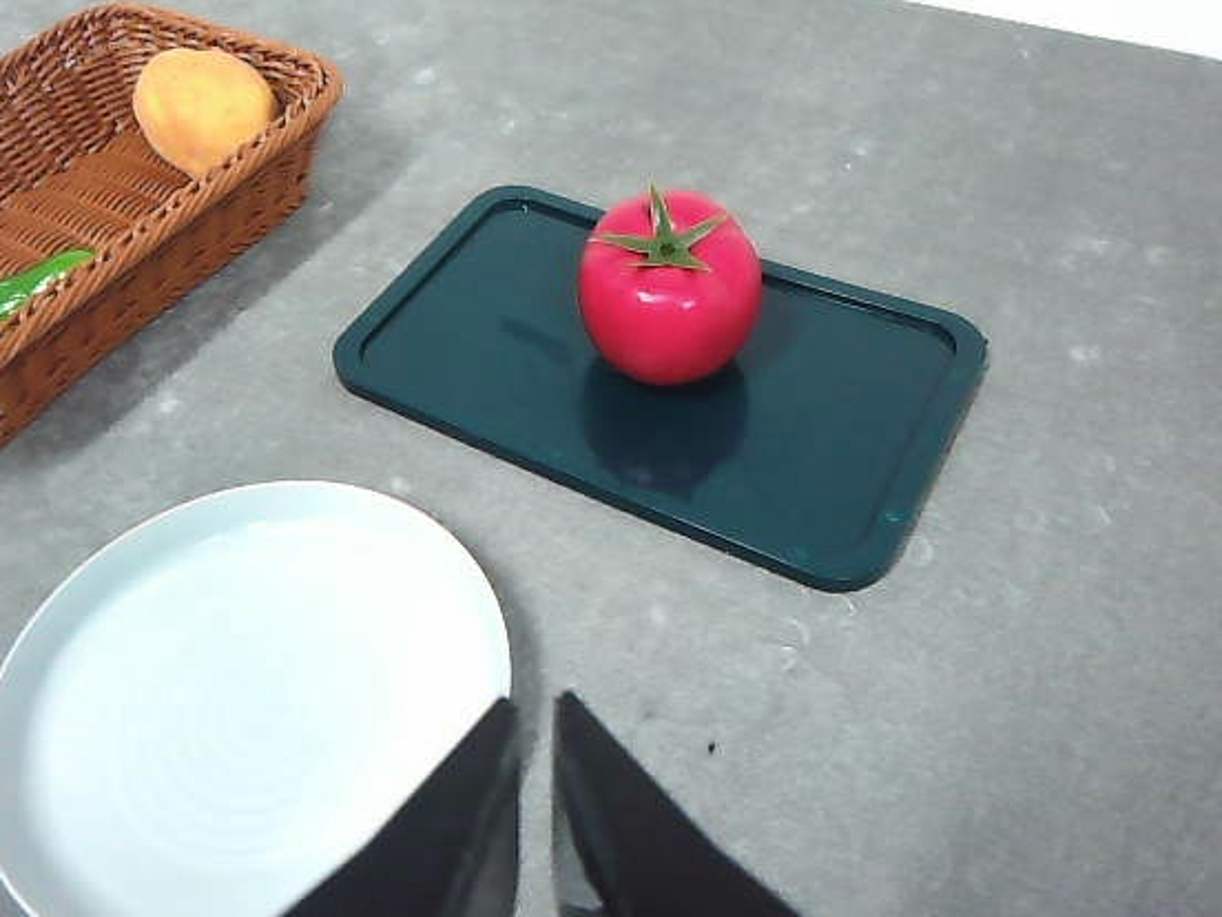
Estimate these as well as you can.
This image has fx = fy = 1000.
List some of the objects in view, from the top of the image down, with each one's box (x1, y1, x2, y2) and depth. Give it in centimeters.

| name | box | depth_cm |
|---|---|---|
| yellow potato | [133, 49, 277, 177] | 50.1 |
| dark green tray | [334, 186, 985, 591] | 41.4 |
| red tomato | [578, 186, 762, 385] | 39.9 |

